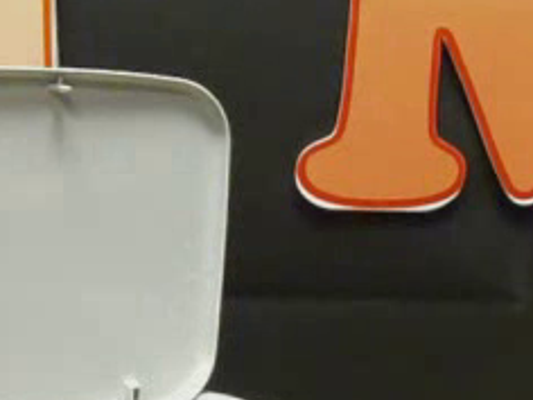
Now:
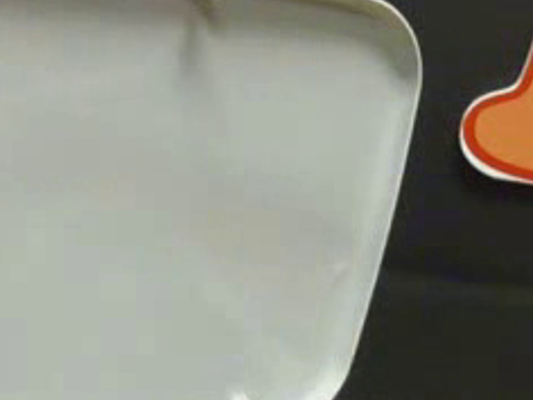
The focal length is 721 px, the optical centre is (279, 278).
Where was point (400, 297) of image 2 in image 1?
[269, 316]
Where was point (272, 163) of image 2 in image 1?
[126, 206]
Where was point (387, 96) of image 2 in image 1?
[208, 150]
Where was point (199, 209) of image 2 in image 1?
[78, 240]
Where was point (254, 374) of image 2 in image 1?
[139, 362]
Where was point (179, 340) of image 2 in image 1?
[77, 336]
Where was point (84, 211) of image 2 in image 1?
out of view
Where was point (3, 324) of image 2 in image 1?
out of view
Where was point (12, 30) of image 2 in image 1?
out of view
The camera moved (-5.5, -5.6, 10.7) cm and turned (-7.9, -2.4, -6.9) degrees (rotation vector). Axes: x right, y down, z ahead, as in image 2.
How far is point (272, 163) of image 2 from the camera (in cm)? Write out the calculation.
Same point in image 1: (126, 206)
Lens distortion: too large to triangulate
Depth: about 26.8 cm
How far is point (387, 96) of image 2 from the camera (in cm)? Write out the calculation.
Same point in image 1: (208, 150)
Lens distortion: too large to triangulate
Depth: about 28.2 cm
